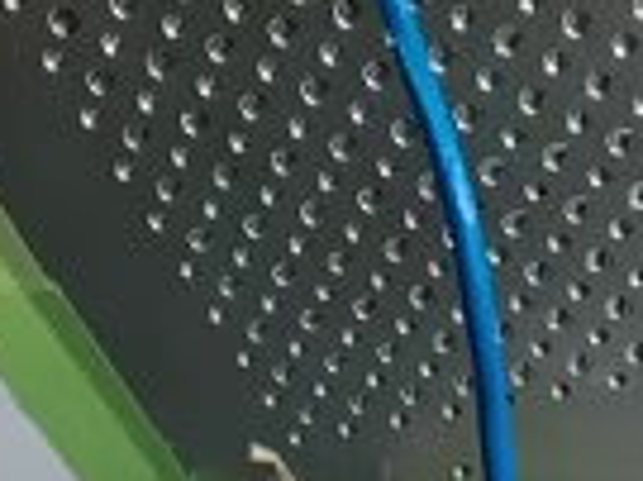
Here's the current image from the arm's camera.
I'd like the distance from the camera to point (307, 364). -> Seen from the camera, point (307, 364) lies at a depth of 48.9 cm.
Can you measure point (307, 364) to point (40, 107)? -> In the real scene, point (307, 364) and point (40, 107) are separated by 12.0 cm, point to point.
What is the true 3D distance from point (445, 35) to point (135, 350)? -> Point (135, 350) lies at a distance from point (445, 35) of about 17.2 cm.
How much distance separates the camera from point (388, 354)? -> Point (388, 354) appears at a camera distance of 48.2 cm.
From this vantage point, how far off is point (445, 35)? -> In camera coordinates, point (445, 35) has a depth of 39.8 cm.
In three-dimensional space, how far apart are point (388, 354) and point (483, 64)? -> The estimated distance from point (483, 64) to point (388, 354) is 12.1 cm.
Is point (145, 73) in excess of 77 cm from the lens? -> No.
